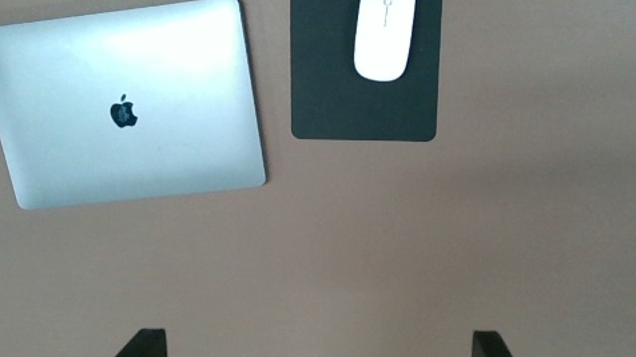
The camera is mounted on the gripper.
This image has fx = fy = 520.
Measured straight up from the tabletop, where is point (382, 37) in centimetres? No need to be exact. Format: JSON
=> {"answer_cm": 2}
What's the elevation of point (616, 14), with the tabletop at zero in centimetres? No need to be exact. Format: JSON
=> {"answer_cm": 0}
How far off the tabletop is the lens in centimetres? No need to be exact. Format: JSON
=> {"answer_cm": 59}
